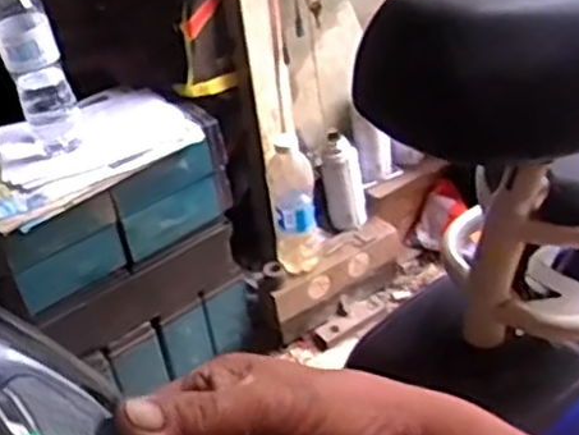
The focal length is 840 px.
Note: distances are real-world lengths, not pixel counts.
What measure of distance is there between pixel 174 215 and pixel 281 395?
80.6 centimetres

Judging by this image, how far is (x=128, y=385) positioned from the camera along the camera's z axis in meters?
1.183

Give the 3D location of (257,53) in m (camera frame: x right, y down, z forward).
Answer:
(-0.044, -0.226, 1.162)

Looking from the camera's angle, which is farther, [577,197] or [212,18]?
[212,18]

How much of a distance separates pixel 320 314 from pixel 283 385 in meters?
1.002

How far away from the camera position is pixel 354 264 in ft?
4.753

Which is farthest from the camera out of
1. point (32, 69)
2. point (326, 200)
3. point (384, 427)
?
point (326, 200)

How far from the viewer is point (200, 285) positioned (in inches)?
48.29

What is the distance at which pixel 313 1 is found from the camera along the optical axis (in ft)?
3.792

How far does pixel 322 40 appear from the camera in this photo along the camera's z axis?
4.096 ft

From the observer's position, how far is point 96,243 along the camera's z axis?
1.066 meters

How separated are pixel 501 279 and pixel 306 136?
2.070 feet

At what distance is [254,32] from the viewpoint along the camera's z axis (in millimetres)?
1148

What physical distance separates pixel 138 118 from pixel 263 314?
37.7 centimetres

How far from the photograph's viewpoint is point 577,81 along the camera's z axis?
21.59 inches

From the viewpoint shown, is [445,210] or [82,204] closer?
[82,204]

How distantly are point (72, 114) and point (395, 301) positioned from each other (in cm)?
62.9

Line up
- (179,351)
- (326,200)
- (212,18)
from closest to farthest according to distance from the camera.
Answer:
(212,18), (179,351), (326,200)

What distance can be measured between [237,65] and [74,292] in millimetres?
381

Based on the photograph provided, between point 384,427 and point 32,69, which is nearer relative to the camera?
point 384,427

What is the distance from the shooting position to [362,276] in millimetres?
1365

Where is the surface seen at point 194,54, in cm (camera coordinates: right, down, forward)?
(-12.5, -21.5, 111.3)

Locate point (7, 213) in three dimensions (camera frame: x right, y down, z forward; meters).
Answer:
(-0.325, -0.005, 0.967)
